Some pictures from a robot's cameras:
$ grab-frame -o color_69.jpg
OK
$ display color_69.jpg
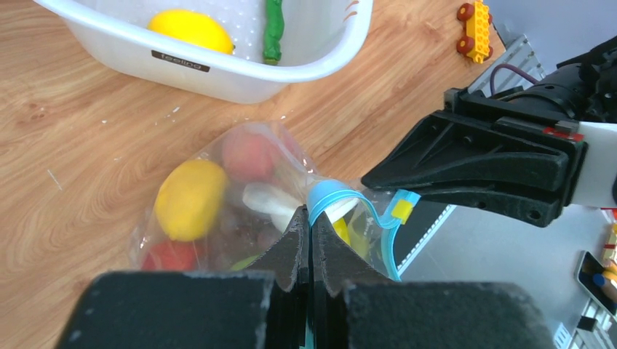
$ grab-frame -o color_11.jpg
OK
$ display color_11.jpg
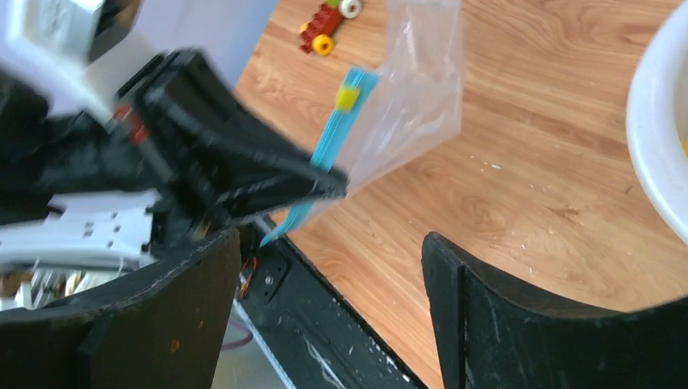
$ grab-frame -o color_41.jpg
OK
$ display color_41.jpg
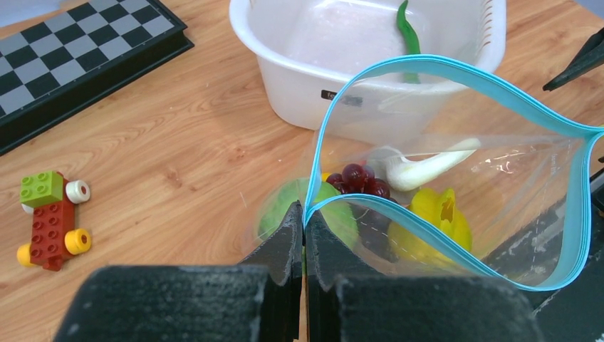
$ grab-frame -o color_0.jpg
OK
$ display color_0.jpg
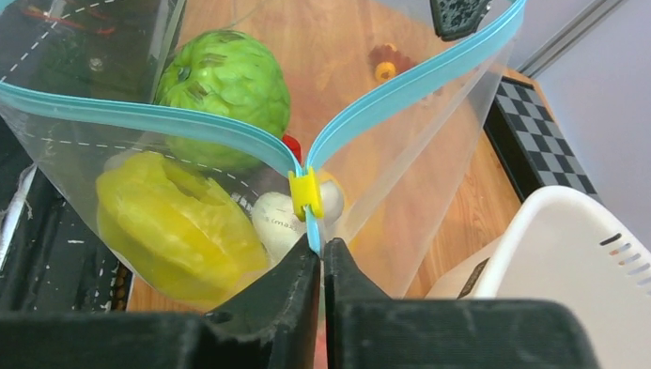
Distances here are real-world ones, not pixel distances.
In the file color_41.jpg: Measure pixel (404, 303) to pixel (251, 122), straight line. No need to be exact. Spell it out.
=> forty-two centimetres
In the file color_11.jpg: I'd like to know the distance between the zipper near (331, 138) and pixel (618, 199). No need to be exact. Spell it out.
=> twenty-four centimetres
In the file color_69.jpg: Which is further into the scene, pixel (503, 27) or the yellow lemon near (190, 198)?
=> pixel (503, 27)
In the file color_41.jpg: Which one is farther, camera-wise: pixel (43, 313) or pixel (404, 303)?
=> pixel (43, 313)
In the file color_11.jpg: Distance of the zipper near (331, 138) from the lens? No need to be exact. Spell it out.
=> twenty-one centimetres
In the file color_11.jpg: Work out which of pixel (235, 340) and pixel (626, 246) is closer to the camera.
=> pixel (626, 246)
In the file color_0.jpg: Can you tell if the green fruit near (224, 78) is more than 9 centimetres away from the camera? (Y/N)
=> Y
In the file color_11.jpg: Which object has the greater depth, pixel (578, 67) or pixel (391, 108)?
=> pixel (578, 67)
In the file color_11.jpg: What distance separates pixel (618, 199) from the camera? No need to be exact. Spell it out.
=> twenty-nine centimetres
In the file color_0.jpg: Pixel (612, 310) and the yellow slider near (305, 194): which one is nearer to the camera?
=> the yellow slider near (305, 194)
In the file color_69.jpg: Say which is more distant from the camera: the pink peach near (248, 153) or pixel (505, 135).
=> the pink peach near (248, 153)
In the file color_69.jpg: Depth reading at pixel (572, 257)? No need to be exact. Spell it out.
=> sixty-three centimetres
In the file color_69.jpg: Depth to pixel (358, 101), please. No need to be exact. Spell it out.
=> forty-five centimetres
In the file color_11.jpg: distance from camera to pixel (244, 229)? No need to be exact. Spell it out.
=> fifty-four centimetres
